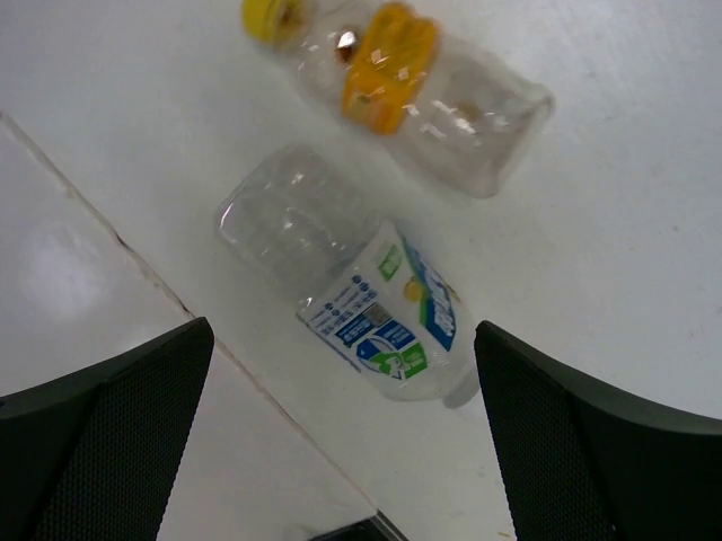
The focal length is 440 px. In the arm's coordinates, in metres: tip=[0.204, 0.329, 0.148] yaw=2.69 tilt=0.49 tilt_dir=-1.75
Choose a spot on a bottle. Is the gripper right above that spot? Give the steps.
Bottle: at (362, 287)
Going straight down, the gripper lands at: (374, 241)
Gap right in the picture ~ -0.004 m
Gap up in the picture ~ -0.021 m
Picture right, in the arm's axes = (cos(yaw), sin(yaw)) = (cos(2.69), sin(2.69)) = (-0.900, 0.436)
Picture up, in the arm's axes = (-sin(yaw), cos(yaw)) = (-0.436, -0.900)
Move = gap right * picture right + gap up * picture up = -0.004 * (-0.900, 0.436) + (-0.021) * (-0.436, -0.900) = (0.013, 0.017) m
Goal = tip + move = (0.204, 0.329) + (0.013, 0.017) = (0.217, 0.346) m
Length of the move = sqrt(0.013**2 + 0.017**2) = 0.021 m
Lined up (within 0.02 m)? 0.021 >= 0.02, so no
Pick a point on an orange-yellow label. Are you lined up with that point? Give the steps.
Orange-yellow label: at (395, 56)
Going straight down, the gripper lands at: (374, 241)
Gap right in the picture ~ 0.008 m
Gap up in the picture ~ 0.086 m
Picture right, in the arm's axes = (cos(yaw), sin(yaw)) = (cos(2.69), sin(2.69)) = (-0.900, 0.436)
Picture up, in the arm's axes = (-sin(yaw), cos(yaw)) = (-0.436, -0.900)
Move = gap right * picture right + gap up * picture up = 0.008 * (-0.900, 0.436) + 0.086 * (-0.436, -0.900) = (-0.045, -0.074) m
Goal = tip + move = (0.204, 0.329) + (-0.045, -0.074) = (0.159, 0.255) m
Length of the move = sqrt((-0.045)**2 + (-0.074)**2) = 0.087 m
Lined up (within 0.02 m)? 0.087 >= 0.02, so no
